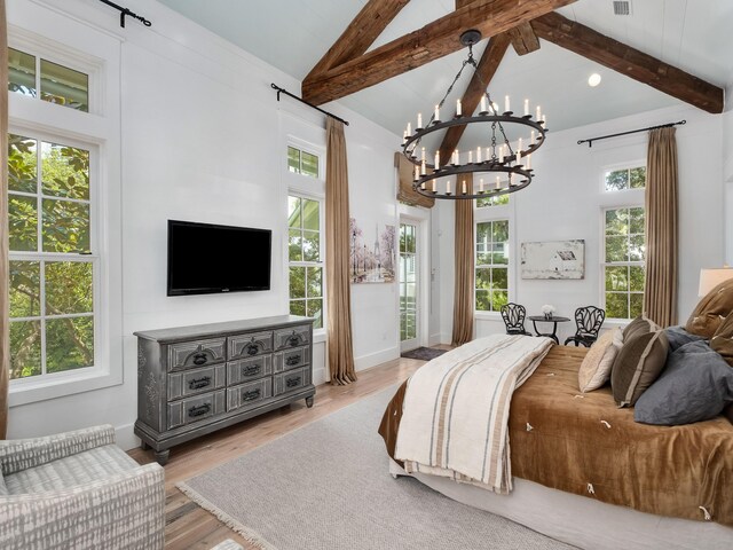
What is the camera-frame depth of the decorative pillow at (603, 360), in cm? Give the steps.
Edges: (613, 327), (585, 392)
Physical size across the line of sight ≈ 41.3 cm
Apparent size = √((613 - 585)² + (392 - 327)²) = 71 px
Focal length ≈ 380 px
Depth = focal length × physical size / apparent size = 380 × 41.3 / 71 = 221.0 cm
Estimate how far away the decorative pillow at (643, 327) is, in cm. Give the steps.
Edges: (622, 342), (661, 327)
Physical size across the line of sight ≈ 27.0 cm
Apparent size = √((661 - 622)² + (342 - 327)²) = 42 px
Depth = focal length × physical size / apparent size = 380 × 27.0 / 42 = 244.3 cm
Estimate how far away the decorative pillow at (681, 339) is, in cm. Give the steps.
Edges: (668, 351), (702, 338)
Physical size across the line of sight ≈ 23.2 cm
Apparent size = √((702 - 668)² + (351 - 338)²) = 36 px
Depth = focal length × physical size / apparent size = 380 × 23.2 / 36 = 244.9 cm
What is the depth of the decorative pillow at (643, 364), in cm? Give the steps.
Edges: (665, 333), (612, 395)
Physical size across the line of sight ≈ 40.5 cm
Apparent size = √((665 - 612)² + (395 - 333)²) = 82 px
Depth = focal length × physical size / apparent size = 380 × 40.5 / 82 = 187.7 cm
